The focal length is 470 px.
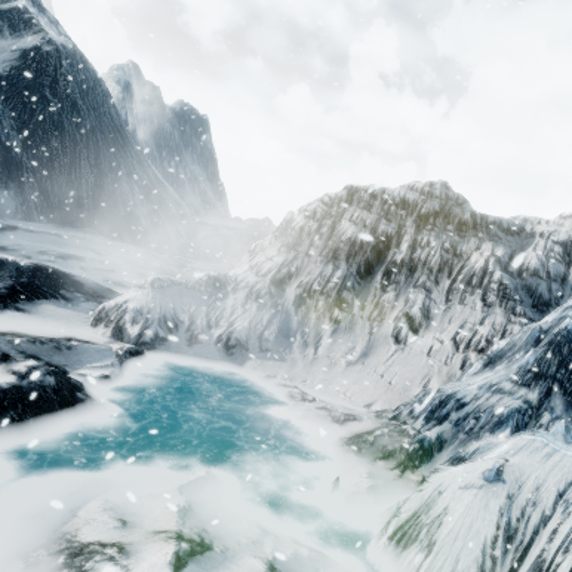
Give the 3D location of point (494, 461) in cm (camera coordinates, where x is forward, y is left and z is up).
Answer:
(461, -221, -185)

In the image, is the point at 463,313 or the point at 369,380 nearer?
the point at 369,380

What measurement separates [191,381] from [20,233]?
15.8 meters

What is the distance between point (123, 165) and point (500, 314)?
2781 centimetres

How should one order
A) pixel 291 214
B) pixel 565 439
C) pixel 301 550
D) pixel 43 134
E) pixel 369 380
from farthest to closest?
pixel 43 134, pixel 291 214, pixel 369 380, pixel 565 439, pixel 301 550

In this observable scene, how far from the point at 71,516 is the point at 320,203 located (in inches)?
420

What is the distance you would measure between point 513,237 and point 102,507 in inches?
478

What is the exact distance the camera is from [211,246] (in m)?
41.7

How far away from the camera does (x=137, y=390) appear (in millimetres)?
7659

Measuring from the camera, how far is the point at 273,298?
457 inches

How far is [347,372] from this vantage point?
32.4 feet

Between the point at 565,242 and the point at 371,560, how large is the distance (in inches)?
435

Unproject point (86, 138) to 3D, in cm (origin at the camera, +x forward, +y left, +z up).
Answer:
(3041, 1137, 825)

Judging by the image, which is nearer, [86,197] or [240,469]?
[240,469]

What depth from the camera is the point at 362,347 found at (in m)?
10.6

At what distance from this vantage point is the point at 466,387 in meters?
7.62

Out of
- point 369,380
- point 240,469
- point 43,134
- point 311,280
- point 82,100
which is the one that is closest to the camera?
point 240,469

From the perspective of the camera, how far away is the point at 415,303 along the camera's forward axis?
11.2m

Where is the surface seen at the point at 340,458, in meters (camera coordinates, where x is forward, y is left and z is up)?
(6.38, -0.77, -2.45)

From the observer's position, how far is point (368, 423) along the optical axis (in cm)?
751

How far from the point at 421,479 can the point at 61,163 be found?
28.3 meters

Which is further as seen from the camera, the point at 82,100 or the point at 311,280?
the point at 82,100

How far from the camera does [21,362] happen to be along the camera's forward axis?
6.27m
